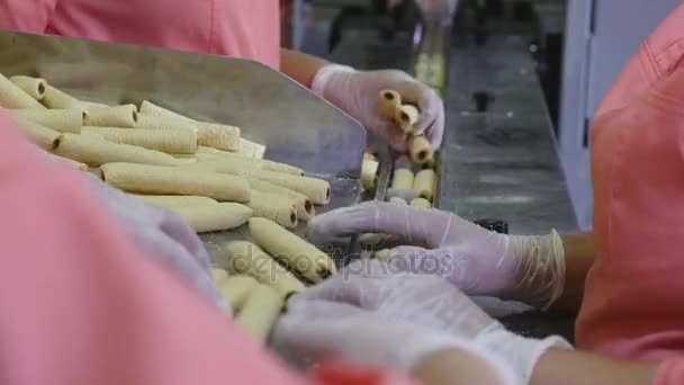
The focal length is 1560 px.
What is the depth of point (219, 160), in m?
1.35
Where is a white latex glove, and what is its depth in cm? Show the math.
Position in the image: (457, 251)
Edge pixels: (315, 217), (563, 278)
Apparent span = sqrt((563 - 315)^2 + (278 - 217)^2) = 255 px
Actual span: about 20.0 cm
Distance = focal length * actual span / apparent span = 1560 * 20.0 / 255 = 122.4 cm
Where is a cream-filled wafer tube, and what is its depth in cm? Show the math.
Position in the image: (176, 181)
Edge pixels: (102, 171), (249, 190)
Apparent span = sqrt((249 - 102)^2 + (190 - 171)^2) = 148 px
Actual span: about 12.1 cm
Distance = focal length * actual span / apparent span = 1560 * 12.1 / 148 = 127.5 cm
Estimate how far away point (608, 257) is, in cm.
109.5
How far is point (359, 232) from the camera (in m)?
1.24
